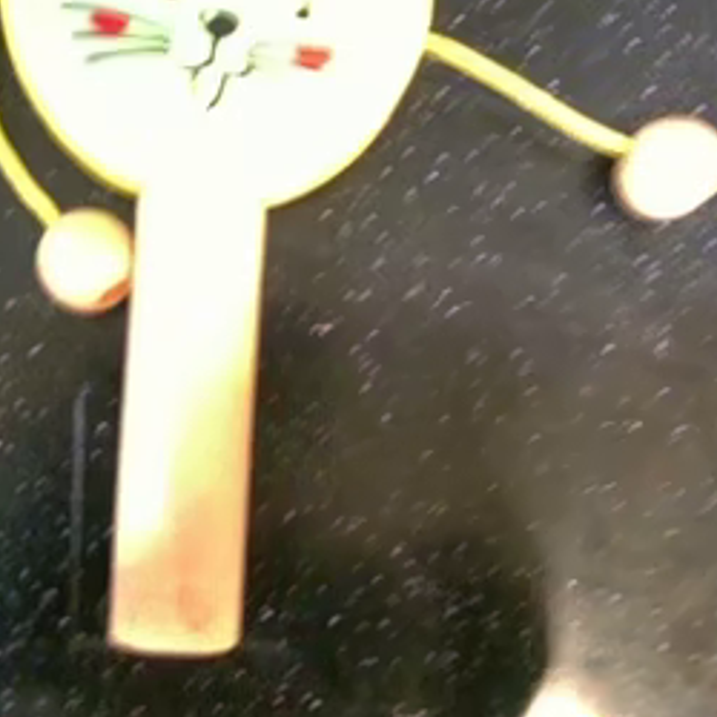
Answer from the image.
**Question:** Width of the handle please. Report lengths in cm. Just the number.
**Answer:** 1.5

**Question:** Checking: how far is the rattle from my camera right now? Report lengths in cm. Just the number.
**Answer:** 10.8

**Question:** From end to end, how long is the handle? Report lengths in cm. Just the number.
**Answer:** 5.7

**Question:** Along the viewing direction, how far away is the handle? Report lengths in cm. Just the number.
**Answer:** 10.9

